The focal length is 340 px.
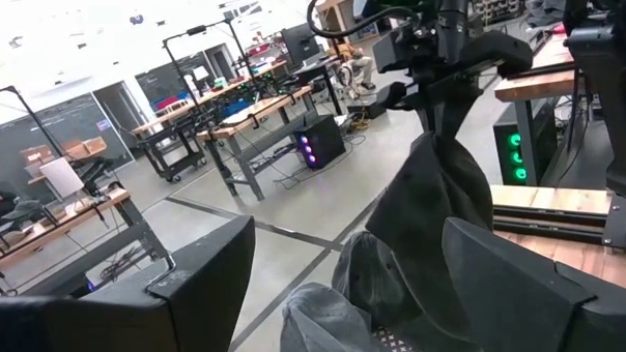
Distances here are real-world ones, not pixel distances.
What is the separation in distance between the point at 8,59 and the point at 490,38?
6120 millimetres

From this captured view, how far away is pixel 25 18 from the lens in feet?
15.009

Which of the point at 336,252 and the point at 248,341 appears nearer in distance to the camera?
the point at 248,341

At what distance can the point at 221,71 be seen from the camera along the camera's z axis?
17.708 ft

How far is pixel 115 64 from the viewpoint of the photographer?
528.1cm

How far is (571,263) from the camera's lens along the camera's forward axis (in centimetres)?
61.3

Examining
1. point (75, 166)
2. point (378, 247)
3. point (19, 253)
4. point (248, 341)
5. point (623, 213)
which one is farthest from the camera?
point (75, 166)

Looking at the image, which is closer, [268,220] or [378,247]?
[378,247]

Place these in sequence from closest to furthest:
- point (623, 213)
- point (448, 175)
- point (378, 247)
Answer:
point (448, 175)
point (378, 247)
point (623, 213)

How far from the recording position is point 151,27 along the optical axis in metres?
5.455

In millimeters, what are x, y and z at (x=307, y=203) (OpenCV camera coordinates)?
(-54, 268, 3285)

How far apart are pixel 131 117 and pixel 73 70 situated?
972mm

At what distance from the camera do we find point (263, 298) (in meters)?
2.233

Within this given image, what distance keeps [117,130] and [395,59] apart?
6038 mm

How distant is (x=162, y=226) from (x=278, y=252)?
2031 mm

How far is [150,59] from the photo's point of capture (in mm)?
5530

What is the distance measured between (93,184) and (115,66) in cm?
328.4

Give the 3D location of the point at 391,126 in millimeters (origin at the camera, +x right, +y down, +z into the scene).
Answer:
(1026, -644, 4375)

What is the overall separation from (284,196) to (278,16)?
12.161 ft

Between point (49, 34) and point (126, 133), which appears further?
point (126, 133)

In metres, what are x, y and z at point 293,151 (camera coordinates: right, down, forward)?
(-0.250, -0.321, 4.450)

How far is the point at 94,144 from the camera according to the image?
526.6 cm

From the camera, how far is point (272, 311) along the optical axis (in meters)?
2.095
